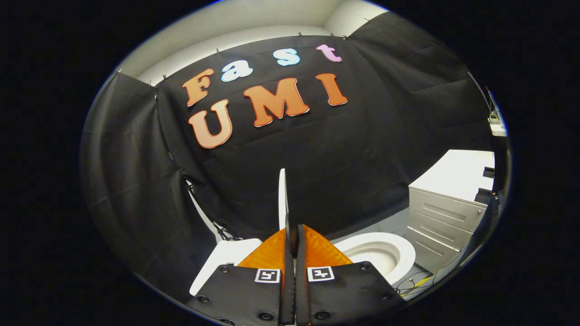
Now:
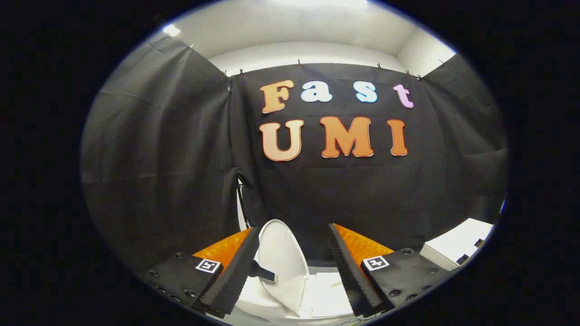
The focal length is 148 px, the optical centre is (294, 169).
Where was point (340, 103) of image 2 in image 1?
[261, 72]
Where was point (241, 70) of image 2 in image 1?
[164, 76]
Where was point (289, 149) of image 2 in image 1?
[221, 131]
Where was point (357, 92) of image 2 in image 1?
[278, 59]
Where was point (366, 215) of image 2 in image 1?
[329, 176]
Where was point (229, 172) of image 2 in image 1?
[174, 176]
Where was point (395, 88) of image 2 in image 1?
[318, 48]
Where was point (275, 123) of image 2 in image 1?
[201, 112]
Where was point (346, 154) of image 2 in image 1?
[280, 116]
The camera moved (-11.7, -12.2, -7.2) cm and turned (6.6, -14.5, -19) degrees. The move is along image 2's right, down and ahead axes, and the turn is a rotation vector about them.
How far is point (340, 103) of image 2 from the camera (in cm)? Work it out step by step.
Same point in image 1: (261, 72)
Lens distortion: too large to triangulate
Estimated depth ≈ 100.9 cm
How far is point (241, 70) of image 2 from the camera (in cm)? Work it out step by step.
Same point in image 1: (164, 76)
Lens distortion: too large to triangulate
Estimated depth ≈ 114.8 cm
